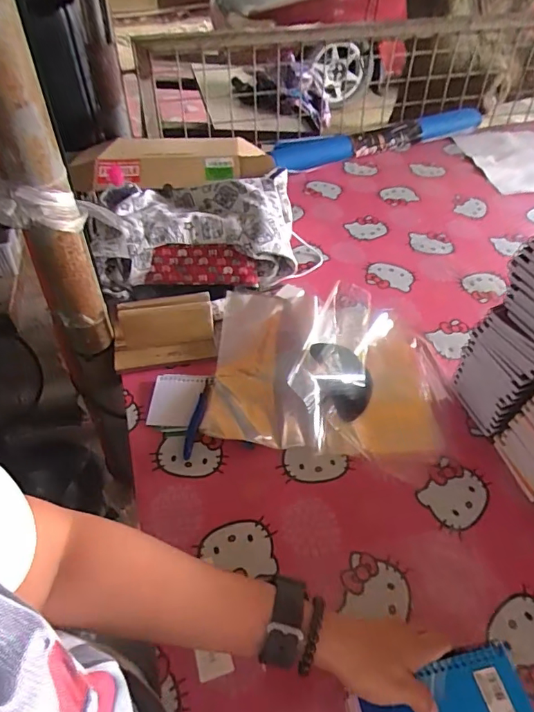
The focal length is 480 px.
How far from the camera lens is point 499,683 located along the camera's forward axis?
388mm

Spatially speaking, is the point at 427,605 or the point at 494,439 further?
the point at 494,439

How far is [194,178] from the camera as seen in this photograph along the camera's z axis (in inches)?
35.77

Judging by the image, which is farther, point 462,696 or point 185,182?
point 185,182

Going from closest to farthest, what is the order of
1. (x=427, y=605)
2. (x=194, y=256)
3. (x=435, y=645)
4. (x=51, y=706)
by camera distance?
1. (x=51, y=706)
2. (x=435, y=645)
3. (x=427, y=605)
4. (x=194, y=256)

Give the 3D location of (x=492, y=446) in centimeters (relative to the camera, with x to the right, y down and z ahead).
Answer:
(28.2, 11.4, 60.4)

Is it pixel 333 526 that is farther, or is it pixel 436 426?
pixel 436 426

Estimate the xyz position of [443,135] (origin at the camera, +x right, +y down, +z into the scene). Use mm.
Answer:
(443, -554, 1208)

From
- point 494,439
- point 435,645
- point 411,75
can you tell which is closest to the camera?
point 435,645

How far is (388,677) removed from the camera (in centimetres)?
34.5

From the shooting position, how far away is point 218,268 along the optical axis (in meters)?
0.781

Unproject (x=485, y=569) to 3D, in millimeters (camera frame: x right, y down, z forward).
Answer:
(228, 223, 503)

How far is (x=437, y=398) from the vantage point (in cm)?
65.3

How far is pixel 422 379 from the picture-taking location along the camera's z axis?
670 millimetres

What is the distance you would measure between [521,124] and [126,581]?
4.768 feet

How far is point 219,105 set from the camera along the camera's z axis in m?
1.432

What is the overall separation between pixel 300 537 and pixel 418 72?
1121mm

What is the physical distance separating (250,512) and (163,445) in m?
0.141

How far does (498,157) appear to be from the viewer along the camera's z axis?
112.5 centimetres

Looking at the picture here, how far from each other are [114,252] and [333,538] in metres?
0.523

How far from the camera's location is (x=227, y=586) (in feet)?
1.192

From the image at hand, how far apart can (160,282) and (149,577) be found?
51.3 centimetres

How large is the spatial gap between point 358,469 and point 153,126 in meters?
0.923
